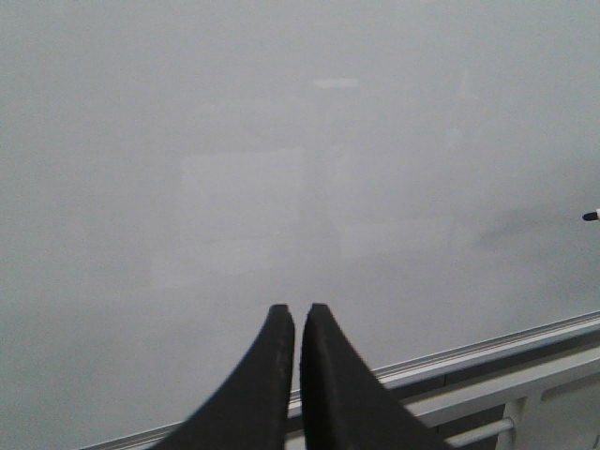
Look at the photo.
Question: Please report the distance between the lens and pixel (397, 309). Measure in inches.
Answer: 13.0 inches

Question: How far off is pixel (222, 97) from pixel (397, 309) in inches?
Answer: 7.6 inches

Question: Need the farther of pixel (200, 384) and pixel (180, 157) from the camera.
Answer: pixel (200, 384)

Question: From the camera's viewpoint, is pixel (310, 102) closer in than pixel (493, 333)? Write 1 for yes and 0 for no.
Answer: 1

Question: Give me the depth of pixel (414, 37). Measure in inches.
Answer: 10.2 inches

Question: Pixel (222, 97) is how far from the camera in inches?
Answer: 9.2 inches

